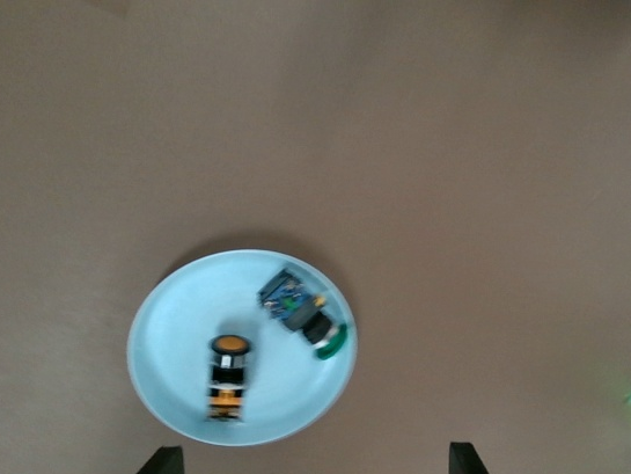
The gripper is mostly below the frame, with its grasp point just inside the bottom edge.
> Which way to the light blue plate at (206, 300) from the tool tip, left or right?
Left
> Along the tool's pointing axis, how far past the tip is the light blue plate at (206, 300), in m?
0.211 metres
